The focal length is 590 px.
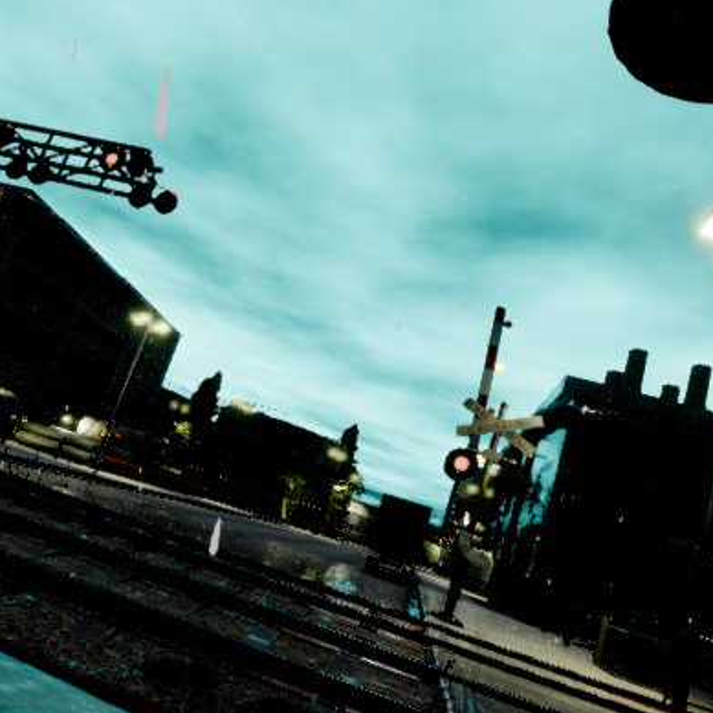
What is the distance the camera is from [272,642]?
5.71 m

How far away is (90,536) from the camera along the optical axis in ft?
28.8

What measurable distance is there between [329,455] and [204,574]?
69.2 meters

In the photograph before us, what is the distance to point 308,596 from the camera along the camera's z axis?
852 centimetres

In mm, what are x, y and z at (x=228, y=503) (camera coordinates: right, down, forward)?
(-16298, 18613, 71244)

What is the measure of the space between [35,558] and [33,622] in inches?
92.0

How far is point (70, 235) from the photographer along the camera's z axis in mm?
38241

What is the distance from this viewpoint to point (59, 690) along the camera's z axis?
10.5ft

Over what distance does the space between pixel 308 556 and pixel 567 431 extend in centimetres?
1250

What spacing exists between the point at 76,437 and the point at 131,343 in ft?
44.0

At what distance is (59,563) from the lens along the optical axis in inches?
241

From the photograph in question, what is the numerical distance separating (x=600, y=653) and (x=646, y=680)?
216 cm

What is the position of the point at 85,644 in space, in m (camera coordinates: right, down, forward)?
(-1.94, 2.06, 3.90)

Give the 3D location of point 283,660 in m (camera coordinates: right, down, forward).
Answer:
(-0.57, 2.32, 4.24)

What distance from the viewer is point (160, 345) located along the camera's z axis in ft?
185

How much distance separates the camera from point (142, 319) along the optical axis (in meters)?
36.5

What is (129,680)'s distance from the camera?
11.8 ft
